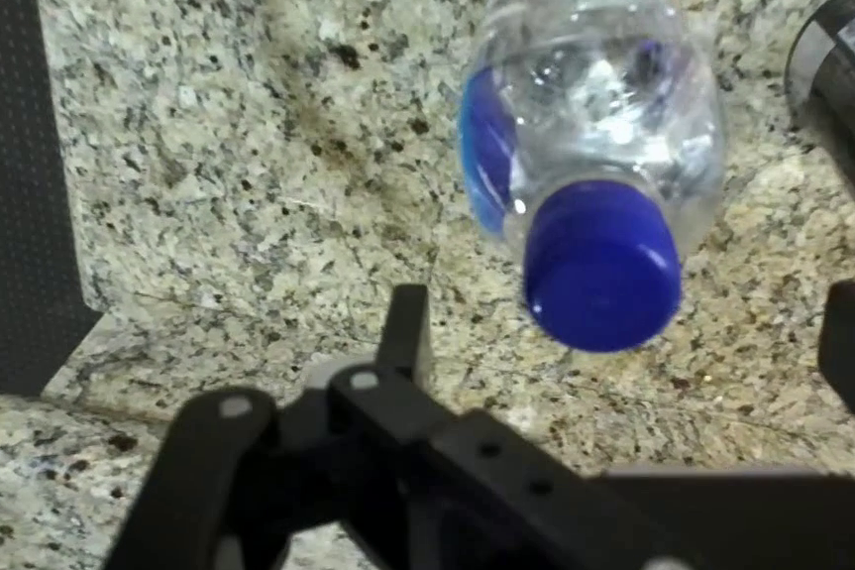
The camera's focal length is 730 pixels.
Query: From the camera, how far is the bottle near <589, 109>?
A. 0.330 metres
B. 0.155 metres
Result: B.
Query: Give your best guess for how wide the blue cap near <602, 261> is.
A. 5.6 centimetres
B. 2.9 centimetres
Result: B.
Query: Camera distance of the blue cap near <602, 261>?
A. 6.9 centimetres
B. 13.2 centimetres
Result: B.
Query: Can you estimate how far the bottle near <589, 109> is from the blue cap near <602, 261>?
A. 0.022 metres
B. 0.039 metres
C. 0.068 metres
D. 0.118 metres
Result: B.
